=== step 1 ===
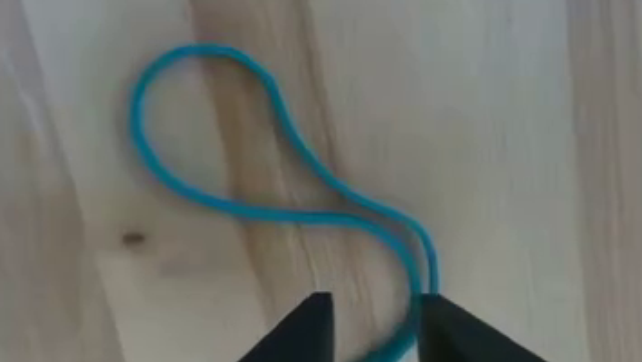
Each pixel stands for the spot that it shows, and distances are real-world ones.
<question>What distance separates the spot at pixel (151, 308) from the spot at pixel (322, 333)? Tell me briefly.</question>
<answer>Best guess: 59 millimeters.</answer>
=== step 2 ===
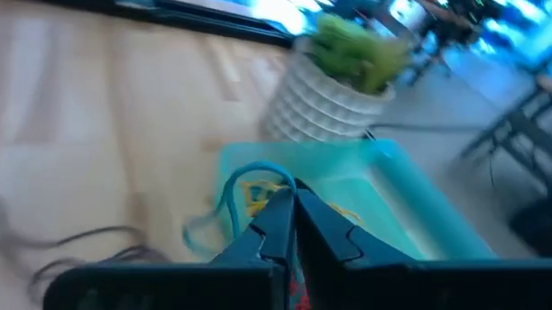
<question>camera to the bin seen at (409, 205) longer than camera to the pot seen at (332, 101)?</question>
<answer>Yes.</answer>
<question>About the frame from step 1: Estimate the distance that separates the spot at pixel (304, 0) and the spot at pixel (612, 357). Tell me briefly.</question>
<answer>Estimated: 117 millimeters.</answer>
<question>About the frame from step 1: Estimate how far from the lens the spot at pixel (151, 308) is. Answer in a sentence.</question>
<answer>It's roughly 132 millimeters from the lens.</answer>
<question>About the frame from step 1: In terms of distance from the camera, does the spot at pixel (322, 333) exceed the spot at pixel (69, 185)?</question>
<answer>No.</answer>
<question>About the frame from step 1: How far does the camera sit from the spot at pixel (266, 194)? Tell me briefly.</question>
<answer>Estimated at 131 millimeters.</answer>
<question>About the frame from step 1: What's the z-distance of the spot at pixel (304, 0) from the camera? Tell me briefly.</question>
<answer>126 millimeters, roughly.</answer>
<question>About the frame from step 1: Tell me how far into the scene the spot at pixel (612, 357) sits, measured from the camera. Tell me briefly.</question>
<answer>Roughly 149 millimeters from the viewpoint.</answer>
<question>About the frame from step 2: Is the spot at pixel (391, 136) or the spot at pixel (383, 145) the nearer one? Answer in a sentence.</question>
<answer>The spot at pixel (383, 145) is nearer.</answer>
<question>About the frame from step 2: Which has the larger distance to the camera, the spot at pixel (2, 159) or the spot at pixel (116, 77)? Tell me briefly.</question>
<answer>Farther: the spot at pixel (116, 77)</answer>
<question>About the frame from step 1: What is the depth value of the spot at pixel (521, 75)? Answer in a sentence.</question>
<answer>That's 134 millimeters.</answer>
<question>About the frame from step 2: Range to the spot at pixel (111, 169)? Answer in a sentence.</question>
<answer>I'd say 274 millimeters.</answer>
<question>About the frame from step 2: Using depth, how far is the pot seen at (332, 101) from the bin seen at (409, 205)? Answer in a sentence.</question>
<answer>The distance is about 189 millimeters.</answer>
